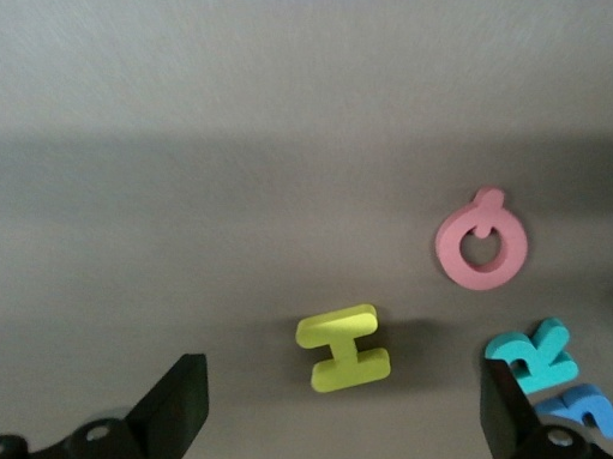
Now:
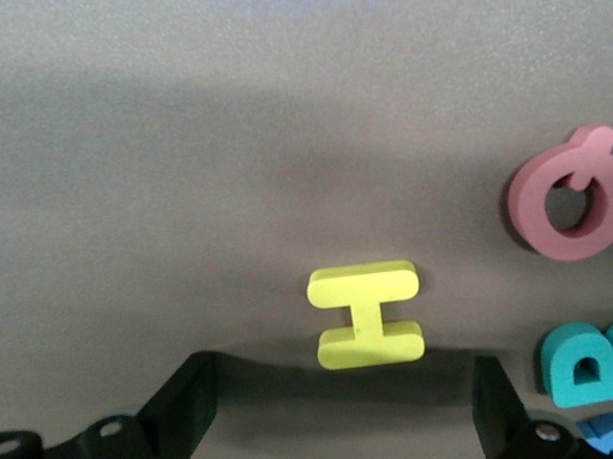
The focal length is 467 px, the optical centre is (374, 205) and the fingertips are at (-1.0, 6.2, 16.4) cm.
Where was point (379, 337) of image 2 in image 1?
[355, 364]
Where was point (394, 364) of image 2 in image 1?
[369, 382]
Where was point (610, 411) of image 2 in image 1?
[548, 397]
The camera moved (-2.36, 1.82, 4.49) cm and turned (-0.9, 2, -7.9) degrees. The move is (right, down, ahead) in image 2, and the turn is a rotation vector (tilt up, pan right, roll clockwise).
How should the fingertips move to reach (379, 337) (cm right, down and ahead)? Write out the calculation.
In image 1: (355, 364)
Lens distortion: small
With the camera's turn undone = (355, 364) rotated by (0.9, -2, 7.9) degrees = (318, 351)
Disparity in x = 318 - 379 = -61 px
Pixels from centre = 318 - 374 = -56 px
Depth = (focal length * move right - pixels from centre * move ahead) / disparity = (467 * (-2.36) - (-56) * 4.49) / (-61) = (-1102.12 - (-251.44)) / (-61) = -850.68 / (-61) = 13.9 cm
Right of the camera = (x - centre x) * depth / focal length = (379 - 374) * 13.9 / 467 = 0.1 cm
Down from the camera = (y - centre y) * depth / focal length = (337 - 205) * 13.9 / 467 = 3.9 cm
From the fingertips = (right, down, depth) - fingertips = (0.1, 3.9, 13.9) - (-1.0, 6.2, 16.4) = (1.1, -2.3, -2.5) cm
Between the fingers? no
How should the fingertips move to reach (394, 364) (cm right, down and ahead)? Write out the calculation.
In image 1: (369, 382)
Lens distortion: small
With the camera's turn undone = (369, 382) rotated by (0.9, -2, 7.9) degrees = (329, 371)
Disparity in x = 329 - 394 = -65 px
Pixels from centre = 329 - 374 = -45 px
Depth = (focal length * move right - pixels from centre * move ahead) / disparity = (467 * (-2.36) - (-45) * 4.49) / (-65) = (-1102.12 - (-202.05)) / (-65) = -900.07 / (-65) = 13.8 cm
Right of the camera = (x - centre x) * depth / focal length = (394 - 374) * 13.8 / 467 = 0.6 cm
Down from the camera = (y - centre y) * depth / focal length = (364 - 205) * 13.8 / 467 = 4.7 cm
From the fingertips = (right, down, depth) - fingertips = (0.6, 4.7, 13.8) - (-1.0, 6.2, 16.4) = (1.6, -1.5, -2.6) cm
Between the fingers? maybe
